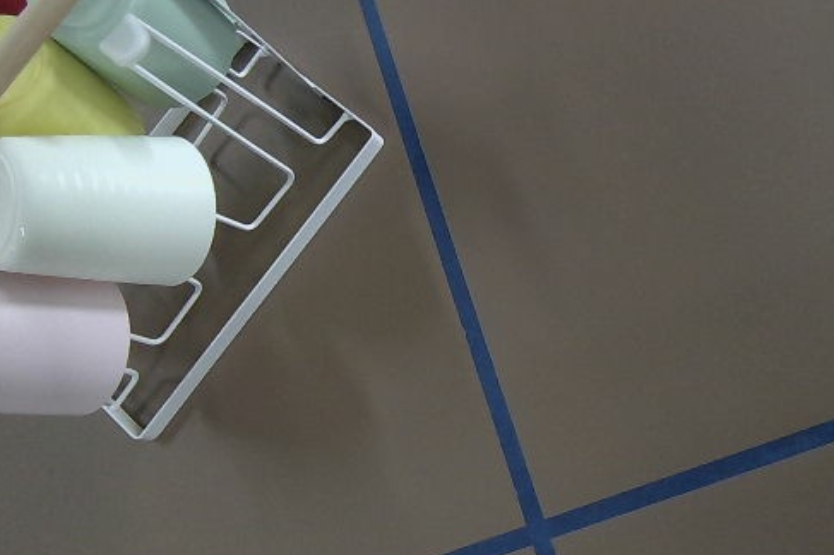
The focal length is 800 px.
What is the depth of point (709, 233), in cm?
41.3
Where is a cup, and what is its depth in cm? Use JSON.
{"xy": [103, 208], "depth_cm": 34.8}
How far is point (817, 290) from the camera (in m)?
0.395
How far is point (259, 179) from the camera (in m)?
0.484
